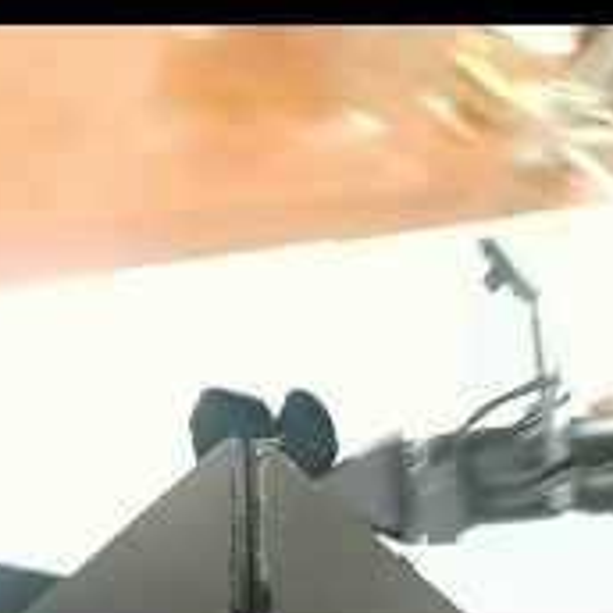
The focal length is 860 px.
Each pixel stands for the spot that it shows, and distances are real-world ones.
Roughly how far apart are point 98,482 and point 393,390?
36.7 cm

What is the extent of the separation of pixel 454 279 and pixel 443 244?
0.07 meters

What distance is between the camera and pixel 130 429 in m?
0.72

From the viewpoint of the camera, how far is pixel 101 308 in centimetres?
78.7

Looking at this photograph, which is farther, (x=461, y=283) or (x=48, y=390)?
(x=461, y=283)

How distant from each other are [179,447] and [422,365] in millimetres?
348

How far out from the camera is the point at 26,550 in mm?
601

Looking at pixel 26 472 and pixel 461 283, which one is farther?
pixel 461 283

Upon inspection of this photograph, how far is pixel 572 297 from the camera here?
4.048 ft

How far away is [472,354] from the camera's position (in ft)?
3.42

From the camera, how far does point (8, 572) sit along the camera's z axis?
0.56 m

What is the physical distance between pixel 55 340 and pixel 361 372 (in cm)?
33.4

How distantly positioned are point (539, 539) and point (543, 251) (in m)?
0.50

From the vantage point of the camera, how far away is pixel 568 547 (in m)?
0.90

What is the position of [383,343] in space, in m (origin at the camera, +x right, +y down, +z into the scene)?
(0.086, 0.042, 0.968)

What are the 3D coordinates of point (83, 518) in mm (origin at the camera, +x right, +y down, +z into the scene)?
(-170, 162, 640)

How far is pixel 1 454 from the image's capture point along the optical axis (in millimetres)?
640

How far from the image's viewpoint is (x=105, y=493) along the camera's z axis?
66.4 centimetres

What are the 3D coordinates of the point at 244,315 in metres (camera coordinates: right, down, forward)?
(-0.064, 0.009, 0.881)

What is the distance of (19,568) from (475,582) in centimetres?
42.8

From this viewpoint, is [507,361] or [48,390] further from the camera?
[507,361]
